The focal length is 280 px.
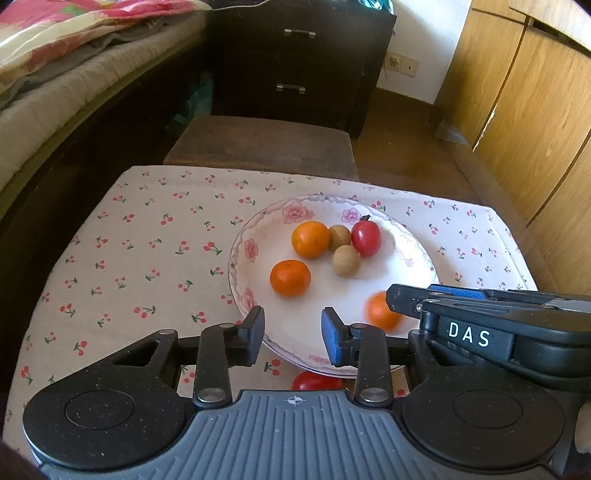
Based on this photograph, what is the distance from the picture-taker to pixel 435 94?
1113 mm

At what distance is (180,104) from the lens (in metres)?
0.60

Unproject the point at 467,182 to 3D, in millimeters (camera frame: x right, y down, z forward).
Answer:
(702, -276, 945)

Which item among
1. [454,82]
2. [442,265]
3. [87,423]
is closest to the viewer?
[87,423]

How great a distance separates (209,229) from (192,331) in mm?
115

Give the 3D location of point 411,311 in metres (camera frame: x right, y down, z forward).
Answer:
(0.074, 0.039, 0.162)

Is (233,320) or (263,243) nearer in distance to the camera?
(233,320)

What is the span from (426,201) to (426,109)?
114.3 cm

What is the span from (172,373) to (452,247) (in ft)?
1.11

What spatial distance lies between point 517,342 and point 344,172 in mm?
345

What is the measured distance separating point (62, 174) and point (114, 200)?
0.268 ft

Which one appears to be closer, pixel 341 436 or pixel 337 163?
pixel 341 436

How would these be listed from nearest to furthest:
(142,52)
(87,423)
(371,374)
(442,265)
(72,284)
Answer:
(87,423) → (371,374) → (72,284) → (442,265) → (142,52)

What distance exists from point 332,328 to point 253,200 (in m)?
0.23

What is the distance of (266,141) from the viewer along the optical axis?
0.40m

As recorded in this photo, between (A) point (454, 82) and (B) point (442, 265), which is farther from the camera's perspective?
(A) point (454, 82)

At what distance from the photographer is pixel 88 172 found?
29.2cm

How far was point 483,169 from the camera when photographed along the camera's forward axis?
2.764 ft

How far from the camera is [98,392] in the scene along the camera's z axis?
0.05m

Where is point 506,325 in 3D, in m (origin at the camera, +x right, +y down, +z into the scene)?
(0.069, 0.024, 0.068)

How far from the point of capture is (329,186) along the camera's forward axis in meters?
0.34

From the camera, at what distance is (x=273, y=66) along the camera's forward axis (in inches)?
29.06

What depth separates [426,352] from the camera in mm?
79
